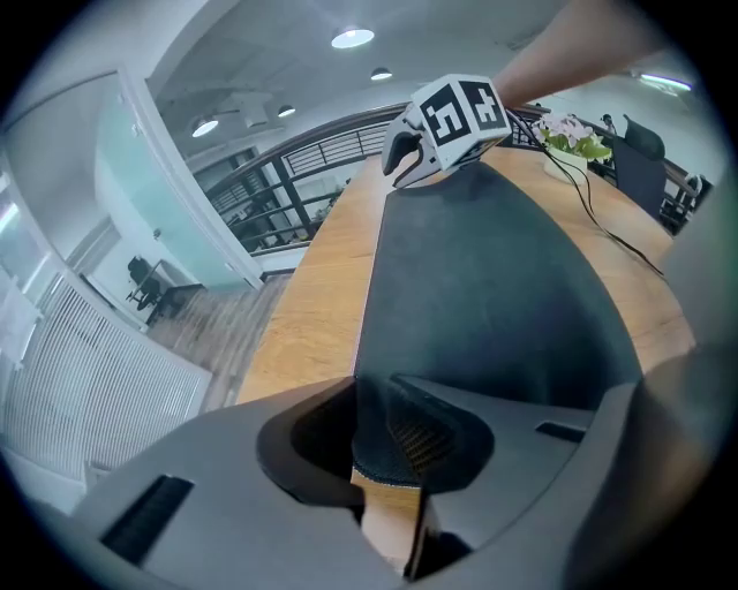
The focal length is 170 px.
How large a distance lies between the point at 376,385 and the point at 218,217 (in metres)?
1.909

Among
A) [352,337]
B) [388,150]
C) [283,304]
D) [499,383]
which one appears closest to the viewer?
[499,383]

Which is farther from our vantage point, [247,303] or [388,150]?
[247,303]

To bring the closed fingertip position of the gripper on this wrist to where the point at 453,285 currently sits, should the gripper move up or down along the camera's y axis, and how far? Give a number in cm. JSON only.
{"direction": "up", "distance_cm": 5.9}

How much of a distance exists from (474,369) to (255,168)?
1.632 m

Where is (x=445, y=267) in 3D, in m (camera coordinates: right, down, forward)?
(0.067, -0.021, 0.142)

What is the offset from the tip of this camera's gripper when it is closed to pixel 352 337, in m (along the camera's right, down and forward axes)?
(-0.022, -0.013, 0.044)

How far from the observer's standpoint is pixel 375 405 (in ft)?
0.343

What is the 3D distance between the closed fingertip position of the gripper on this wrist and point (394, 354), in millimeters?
17

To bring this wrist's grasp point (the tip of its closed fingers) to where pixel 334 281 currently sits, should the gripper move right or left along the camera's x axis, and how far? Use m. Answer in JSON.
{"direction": "left", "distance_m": 0.048}

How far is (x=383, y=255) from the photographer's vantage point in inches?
6.86

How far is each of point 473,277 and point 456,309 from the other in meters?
0.034

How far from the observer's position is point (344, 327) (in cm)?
16.3

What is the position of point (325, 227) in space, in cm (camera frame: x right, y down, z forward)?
(-7.8, -12.1, 30.9)

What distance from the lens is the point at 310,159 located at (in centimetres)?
667.0

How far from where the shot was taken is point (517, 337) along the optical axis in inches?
4.02

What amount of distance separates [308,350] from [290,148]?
52.29 inches

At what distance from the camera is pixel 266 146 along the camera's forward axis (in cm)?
545.9

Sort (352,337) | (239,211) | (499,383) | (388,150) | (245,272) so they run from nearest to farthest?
(499,383), (352,337), (388,150), (245,272), (239,211)

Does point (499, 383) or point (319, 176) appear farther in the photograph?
point (319, 176)

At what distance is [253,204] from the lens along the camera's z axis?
18.901ft

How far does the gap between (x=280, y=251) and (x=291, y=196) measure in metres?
0.785

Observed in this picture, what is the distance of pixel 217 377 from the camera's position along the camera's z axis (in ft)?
3.734

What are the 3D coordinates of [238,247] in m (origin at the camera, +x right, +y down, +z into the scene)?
(-1.279, -0.447, 1.464)

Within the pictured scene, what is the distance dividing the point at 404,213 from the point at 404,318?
0.463 feet

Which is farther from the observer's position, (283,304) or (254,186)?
(254,186)

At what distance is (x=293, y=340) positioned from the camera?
16.6cm
